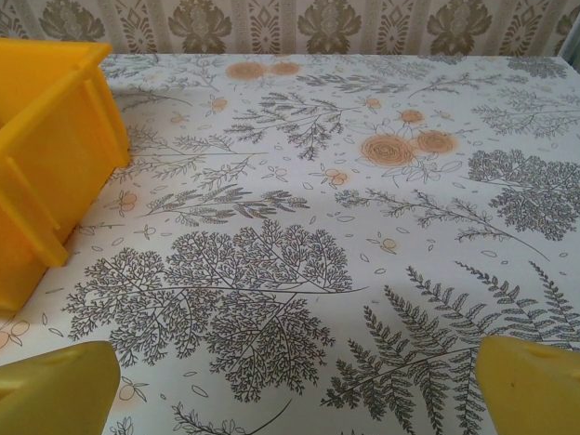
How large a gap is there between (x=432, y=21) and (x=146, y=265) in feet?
1.25

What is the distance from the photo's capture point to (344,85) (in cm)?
35.1

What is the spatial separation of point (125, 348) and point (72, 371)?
0.371ft

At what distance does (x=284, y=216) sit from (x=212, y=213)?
0.157 ft

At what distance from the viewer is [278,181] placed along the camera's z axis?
0.26 m

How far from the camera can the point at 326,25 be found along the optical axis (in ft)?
1.29

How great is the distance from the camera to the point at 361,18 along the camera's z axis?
0.39 meters

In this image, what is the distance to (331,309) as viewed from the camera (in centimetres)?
19.2

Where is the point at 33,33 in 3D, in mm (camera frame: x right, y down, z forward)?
(-287, -206, 405)

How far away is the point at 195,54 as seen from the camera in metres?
0.40

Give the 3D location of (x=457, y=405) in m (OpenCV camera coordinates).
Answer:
(0.075, 0.084, 0.159)

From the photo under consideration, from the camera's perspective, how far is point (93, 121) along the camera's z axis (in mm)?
231

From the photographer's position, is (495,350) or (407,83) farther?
(407,83)

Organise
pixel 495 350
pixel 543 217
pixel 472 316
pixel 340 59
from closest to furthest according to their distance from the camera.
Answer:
pixel 495 350 < pixel 472 316 < pixel 543 217 < pixel 340 59

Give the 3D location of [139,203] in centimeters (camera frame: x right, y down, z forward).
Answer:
(-10.2, -1.0, 24.7)

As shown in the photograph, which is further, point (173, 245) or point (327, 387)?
point (173, 245)

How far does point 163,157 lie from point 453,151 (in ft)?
0.74

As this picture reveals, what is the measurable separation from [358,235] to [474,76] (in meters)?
0.25

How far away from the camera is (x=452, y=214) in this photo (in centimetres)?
23.6

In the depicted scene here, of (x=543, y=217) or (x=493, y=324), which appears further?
(x=543, y=217)

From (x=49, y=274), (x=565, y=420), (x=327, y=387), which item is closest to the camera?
(x=565, y=420)

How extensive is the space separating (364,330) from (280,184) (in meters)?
0.12

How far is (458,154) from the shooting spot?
0.28 meters
